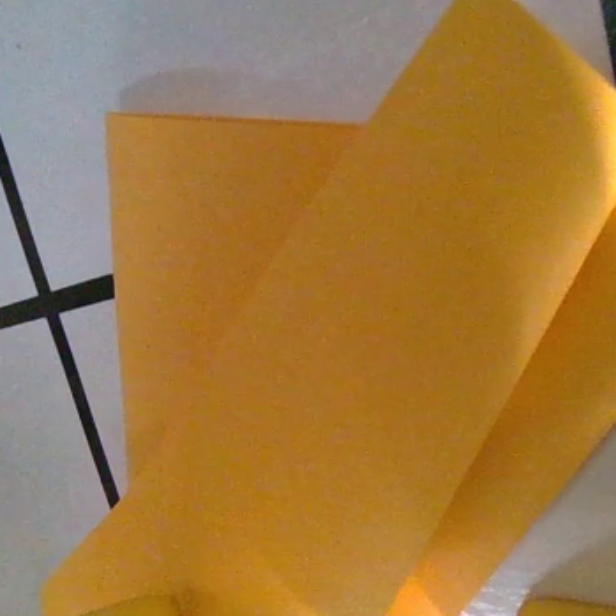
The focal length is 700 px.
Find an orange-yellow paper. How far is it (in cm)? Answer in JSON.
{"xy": [353, 415], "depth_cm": 8.1}
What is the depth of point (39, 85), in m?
0.108
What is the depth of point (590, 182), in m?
0.065
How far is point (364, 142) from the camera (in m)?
0.077
